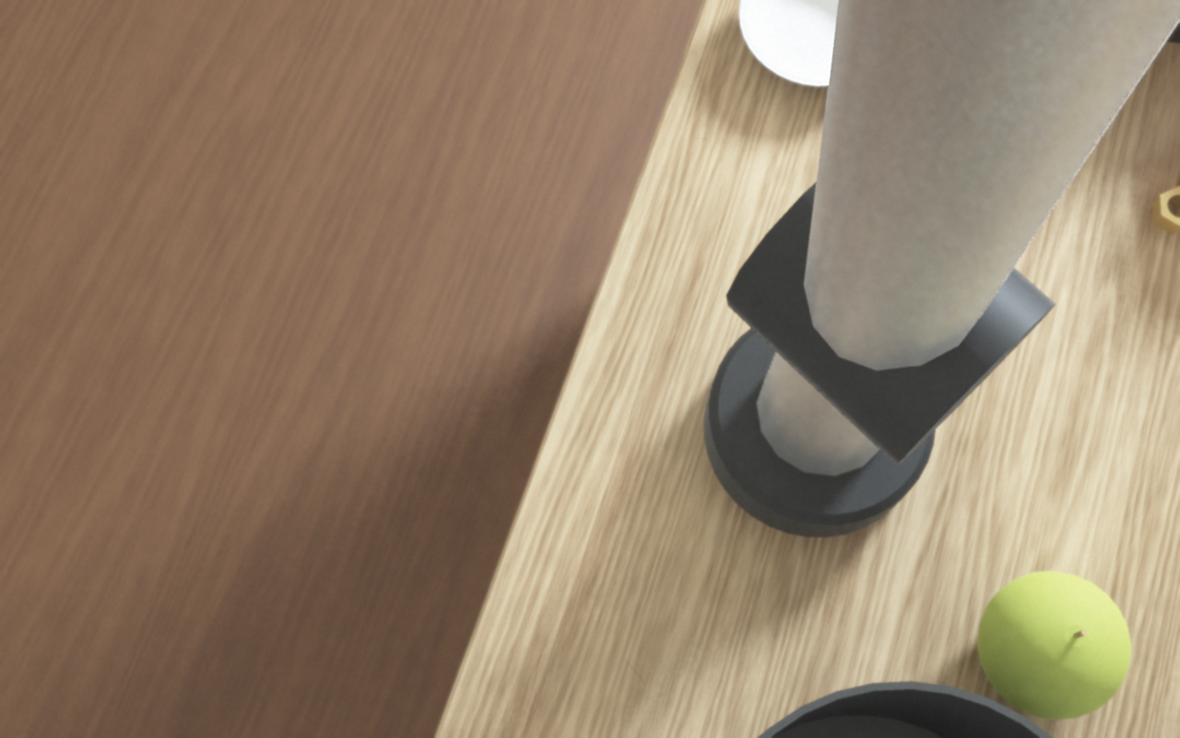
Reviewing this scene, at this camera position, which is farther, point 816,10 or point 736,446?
point 816,10

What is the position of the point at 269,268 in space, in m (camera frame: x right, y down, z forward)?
(-0.363, -0.113, 1.554)

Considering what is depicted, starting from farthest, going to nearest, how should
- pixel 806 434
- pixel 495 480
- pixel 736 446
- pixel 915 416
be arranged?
1. pixel 495 480
2. pixel 736 446
3. pixel 806 434
4. pixel 915 416

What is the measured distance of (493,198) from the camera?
1.58 m

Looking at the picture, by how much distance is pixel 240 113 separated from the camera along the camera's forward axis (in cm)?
161.7

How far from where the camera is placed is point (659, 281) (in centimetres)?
67.7

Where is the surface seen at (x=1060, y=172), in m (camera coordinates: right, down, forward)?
(0.097, -0.040, 0.281)

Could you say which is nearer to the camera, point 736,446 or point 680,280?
point 736,446

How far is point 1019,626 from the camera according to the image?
0.57 meters

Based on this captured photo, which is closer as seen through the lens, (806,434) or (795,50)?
(806,434)

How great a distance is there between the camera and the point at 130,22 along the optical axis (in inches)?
65.13

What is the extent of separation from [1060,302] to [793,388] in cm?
20.6

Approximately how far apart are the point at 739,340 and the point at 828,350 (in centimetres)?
16.3

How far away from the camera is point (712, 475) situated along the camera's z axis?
646 mm

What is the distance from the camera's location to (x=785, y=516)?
0.61 metres

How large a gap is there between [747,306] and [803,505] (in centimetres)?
14.7

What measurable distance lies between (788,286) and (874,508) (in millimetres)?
173

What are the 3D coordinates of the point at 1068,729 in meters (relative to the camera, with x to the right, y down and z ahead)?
(0.213, 0.160, 0.611)

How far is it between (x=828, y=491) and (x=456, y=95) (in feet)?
3.67

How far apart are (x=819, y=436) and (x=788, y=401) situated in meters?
0.02

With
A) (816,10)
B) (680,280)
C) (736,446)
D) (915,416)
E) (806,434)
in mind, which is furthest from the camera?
(816,10)

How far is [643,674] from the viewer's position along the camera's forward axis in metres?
0.62

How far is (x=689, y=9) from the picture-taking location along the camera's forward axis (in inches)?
65.68
